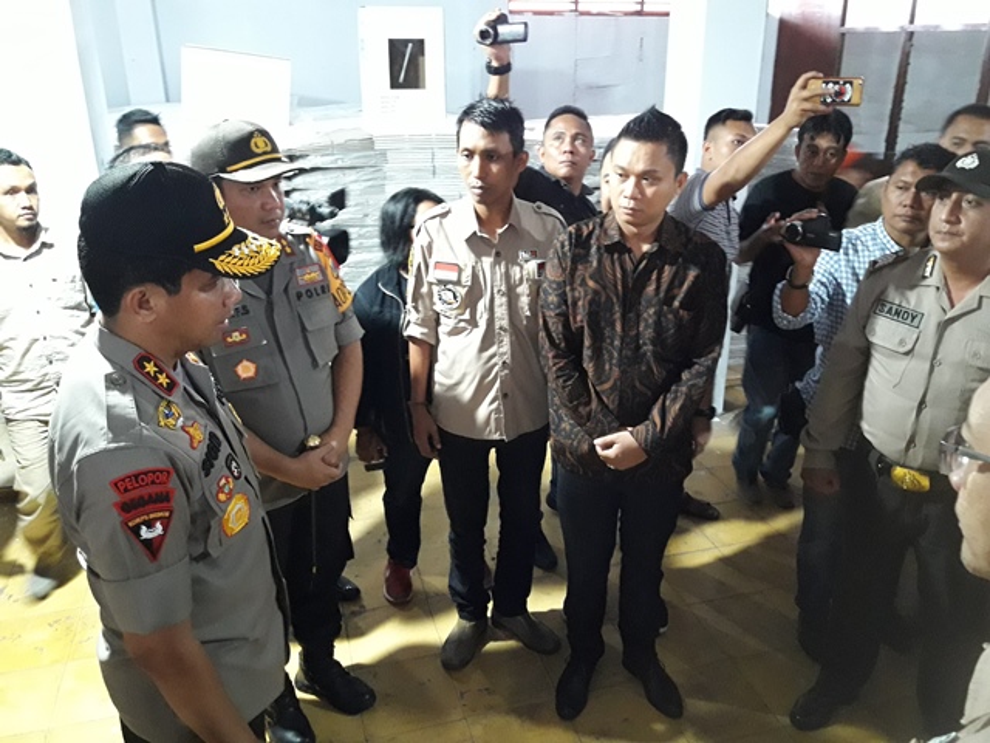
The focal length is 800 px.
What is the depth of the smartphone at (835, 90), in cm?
219.0
